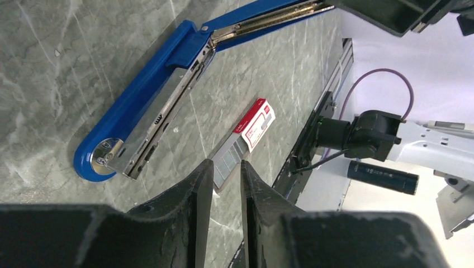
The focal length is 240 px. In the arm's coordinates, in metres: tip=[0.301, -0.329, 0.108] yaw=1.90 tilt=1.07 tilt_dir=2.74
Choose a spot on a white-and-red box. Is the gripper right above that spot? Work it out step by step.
White-and-red box: at (255, 122)
Where the gripper would land: (143, 142)
Gap right in the picture ≈ 0.147 m
Gap up in the picture ≈ 0.006 m
Picture right, in the arm's axes = (cos(yaw), sin(yaw)) = (cos(1.90), sin(1.90)) = (-0.323, 0.946)
Picture up, in the arm's axes = (-sin(yaw), cos(yaw)) = (-0.946, -0.323)
Move = gap right · picture right + gap up · picture up = 0.147 · (-0.323, 0.946) + 0.006 · (-0.946, -0.323) = (-0.053, 0.137) m
New position = tip + move = (0.301, -0.329) + (-0.053, 0.137) = (0.248, -0.192) m
Length of the move = √((-0.053)² + 0.137²) = 0.147 m
Lined up (within 0.02 m)? 0.147 ≥ 0.02, so no
